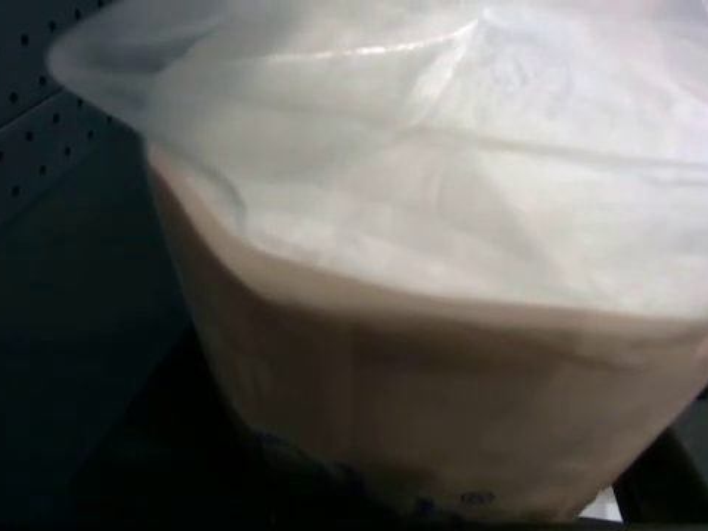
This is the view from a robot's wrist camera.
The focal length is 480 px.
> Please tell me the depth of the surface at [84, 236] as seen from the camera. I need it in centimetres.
31.6
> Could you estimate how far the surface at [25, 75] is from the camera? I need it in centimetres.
30.0
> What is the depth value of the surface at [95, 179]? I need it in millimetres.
350
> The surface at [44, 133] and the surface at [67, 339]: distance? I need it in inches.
5.5
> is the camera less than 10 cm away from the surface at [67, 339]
nope
